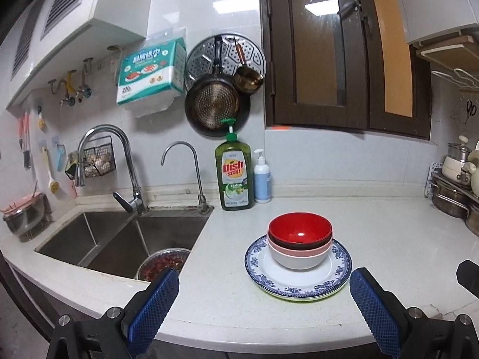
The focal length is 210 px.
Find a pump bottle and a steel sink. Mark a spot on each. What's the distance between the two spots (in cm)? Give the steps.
Pump bottle: at (262, 180), depth ≈ 67.0 cm
Steel sink: at (98, 237), depth ≈ 81.5 cm
Gap in the image plane ≈ 88.6 cm
Depth gap = 81.5 − 67.0 = 14.5 cm
Distance = √(gap in the image plane² + depth gap²) = √(88.6² + 14.5²) = 89.8 cm
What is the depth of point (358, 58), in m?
0.500
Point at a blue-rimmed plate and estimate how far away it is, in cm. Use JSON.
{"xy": [284, 279], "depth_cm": 37.1}
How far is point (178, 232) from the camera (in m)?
0.708
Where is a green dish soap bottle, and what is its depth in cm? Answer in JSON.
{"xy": [235, 176], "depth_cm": 61.5}
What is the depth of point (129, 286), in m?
0.358
